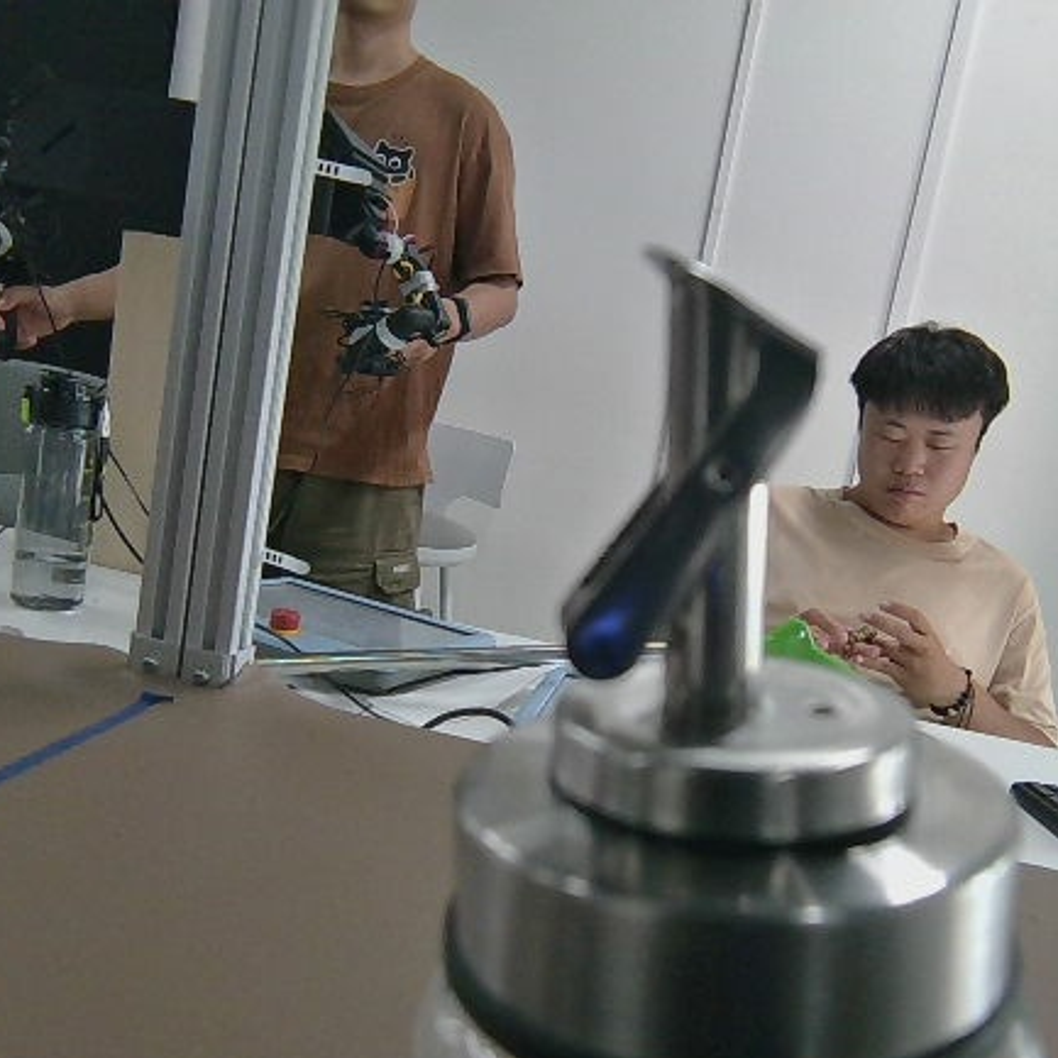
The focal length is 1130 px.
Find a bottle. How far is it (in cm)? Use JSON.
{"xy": [64, 404], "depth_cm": 111.2}
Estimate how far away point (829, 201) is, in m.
2.427
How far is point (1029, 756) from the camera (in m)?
1.270
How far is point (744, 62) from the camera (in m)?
2.399
